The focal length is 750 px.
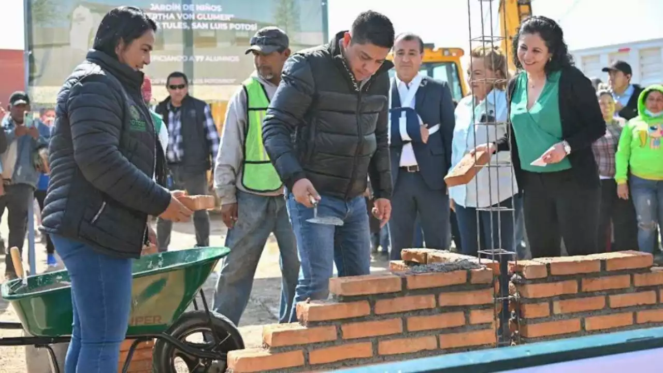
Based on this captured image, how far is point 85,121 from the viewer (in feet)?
8.96

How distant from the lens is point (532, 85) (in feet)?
13.0

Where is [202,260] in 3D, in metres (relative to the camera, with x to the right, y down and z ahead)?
(-0.59, 0.34, 3.44)

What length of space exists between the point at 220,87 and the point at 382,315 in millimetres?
8224

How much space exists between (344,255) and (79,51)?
7613 millimetres

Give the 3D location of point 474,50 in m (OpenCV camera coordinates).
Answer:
(0.89, -0.84, 4.66)

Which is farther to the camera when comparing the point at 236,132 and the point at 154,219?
the point at 154,219

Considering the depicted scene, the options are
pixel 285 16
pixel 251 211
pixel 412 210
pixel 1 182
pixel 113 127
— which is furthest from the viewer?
pixel 285 16

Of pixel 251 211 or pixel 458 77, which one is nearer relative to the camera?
pixel 251 211

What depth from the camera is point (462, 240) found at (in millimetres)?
5039

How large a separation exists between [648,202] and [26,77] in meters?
7.82

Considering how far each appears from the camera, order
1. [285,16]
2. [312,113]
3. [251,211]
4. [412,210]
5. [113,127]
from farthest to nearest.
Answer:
[285,16]
[412,210]
[251,211]
[312,113]
[113,127]

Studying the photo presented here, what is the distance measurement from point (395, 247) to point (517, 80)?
1.60 metres

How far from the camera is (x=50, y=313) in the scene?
3.27m

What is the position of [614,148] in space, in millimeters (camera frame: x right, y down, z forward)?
(2878, -382, 7672)

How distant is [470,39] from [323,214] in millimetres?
1061

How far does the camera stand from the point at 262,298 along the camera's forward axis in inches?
258

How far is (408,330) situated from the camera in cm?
326

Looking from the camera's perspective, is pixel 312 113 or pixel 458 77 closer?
pixel 312 113

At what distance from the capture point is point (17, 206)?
756 cm

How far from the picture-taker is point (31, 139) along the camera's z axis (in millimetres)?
7602

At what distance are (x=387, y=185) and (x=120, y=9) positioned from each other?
163cm

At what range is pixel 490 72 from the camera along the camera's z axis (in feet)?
15.2
